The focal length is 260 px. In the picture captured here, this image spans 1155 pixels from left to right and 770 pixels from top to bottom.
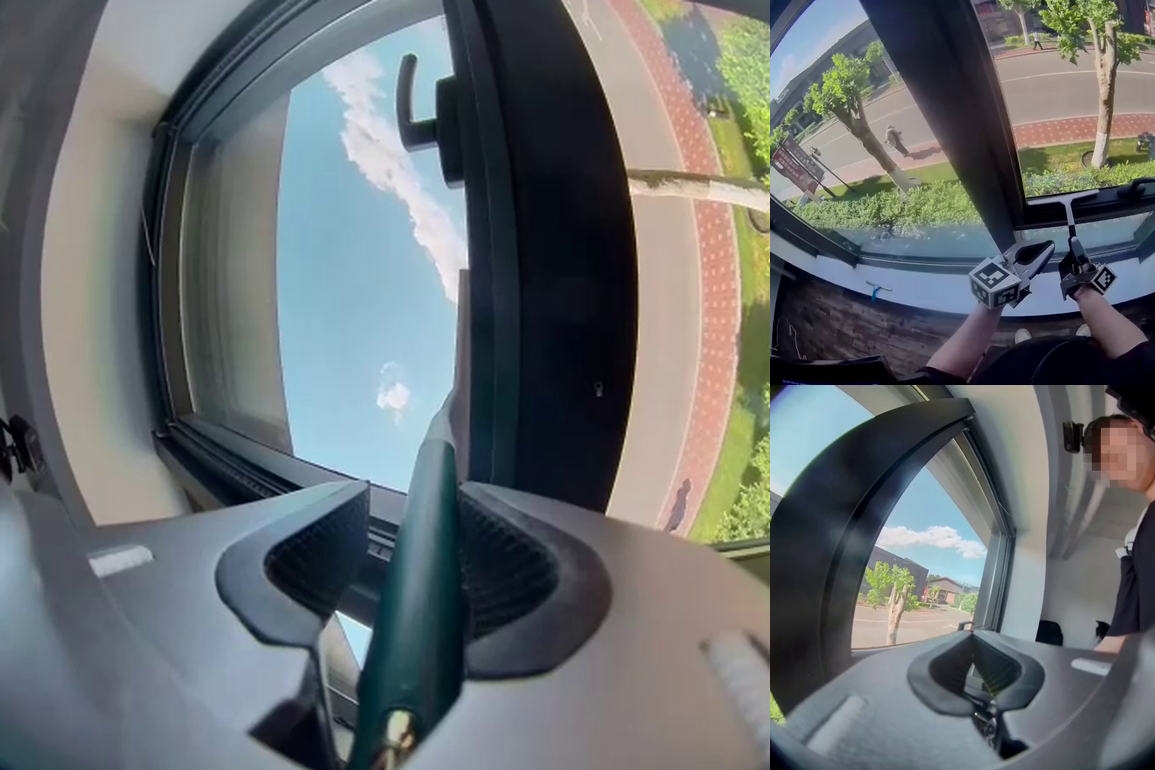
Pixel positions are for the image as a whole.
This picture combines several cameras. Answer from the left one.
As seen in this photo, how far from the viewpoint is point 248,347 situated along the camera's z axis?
2.025 feet

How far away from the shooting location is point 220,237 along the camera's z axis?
0.589 m

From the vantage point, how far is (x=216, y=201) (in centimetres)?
56.3

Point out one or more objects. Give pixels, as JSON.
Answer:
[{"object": "glass", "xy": [360, 270]}, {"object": "dark green handle", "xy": [427, 589]}]

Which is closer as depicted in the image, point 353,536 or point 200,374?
point 353,536

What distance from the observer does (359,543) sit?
11.0 centimetres

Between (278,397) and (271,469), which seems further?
(278,397)

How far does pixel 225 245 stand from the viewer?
58.5 cm

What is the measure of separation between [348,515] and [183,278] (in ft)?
2.463

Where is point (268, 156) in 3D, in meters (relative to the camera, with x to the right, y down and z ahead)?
(-0.285, -0.508, 0.450)

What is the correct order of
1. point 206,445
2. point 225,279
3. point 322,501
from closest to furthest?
point 322,501, point 206,445, point 225,279

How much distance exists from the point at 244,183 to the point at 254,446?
611mm

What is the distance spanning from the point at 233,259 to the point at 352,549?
28.14 inches

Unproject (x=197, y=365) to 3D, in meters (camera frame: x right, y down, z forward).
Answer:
(-0.501, -0.042, 0.633)

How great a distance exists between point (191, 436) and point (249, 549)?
617 mm

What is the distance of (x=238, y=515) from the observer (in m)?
0.074

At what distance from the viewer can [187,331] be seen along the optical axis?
59.7cm

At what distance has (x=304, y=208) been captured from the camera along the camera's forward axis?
448mm
